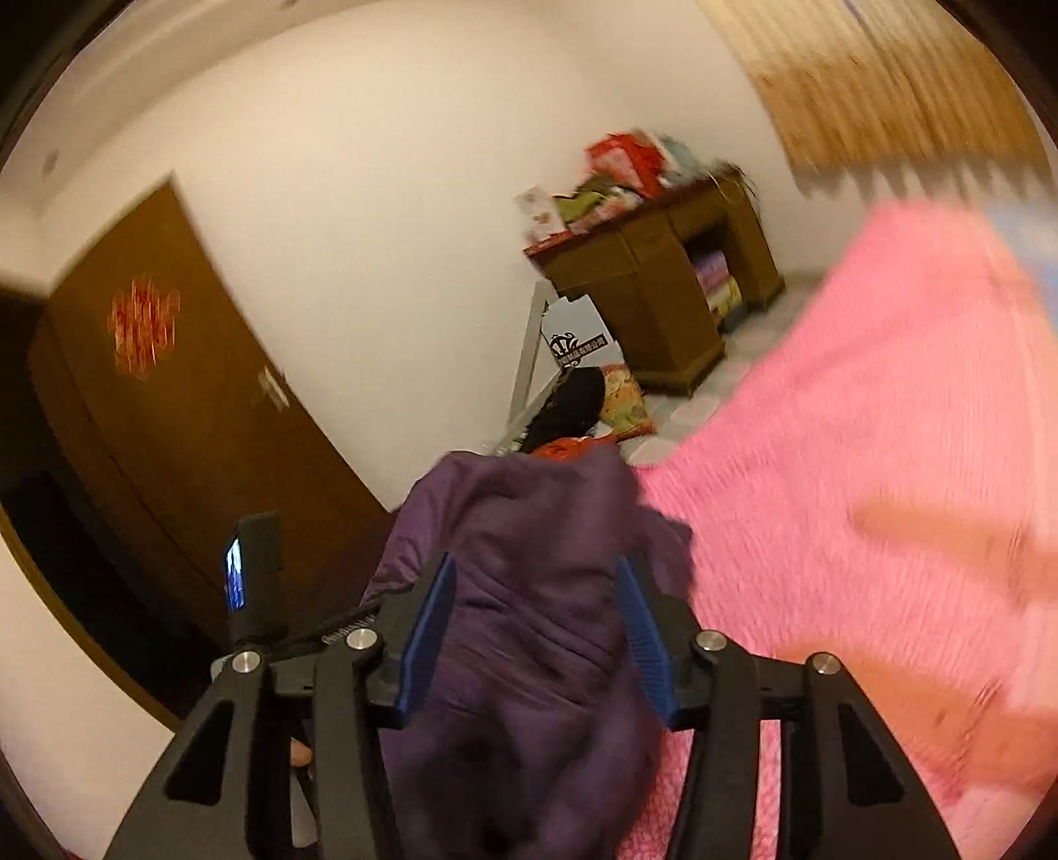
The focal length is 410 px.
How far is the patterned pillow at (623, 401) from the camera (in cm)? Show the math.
Actual span ≈ 16.9 cm
Endpoints: (601, 410), (642, 394)
Apparent span = √((642 - 601)² + (410 - 394)²) = 44 px
Depth = focal length · actual span / apparent span = 410 · 16.9 / 44 = 157.5 cm
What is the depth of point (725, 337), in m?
1.72
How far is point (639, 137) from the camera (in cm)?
157.5
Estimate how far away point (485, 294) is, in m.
1.58
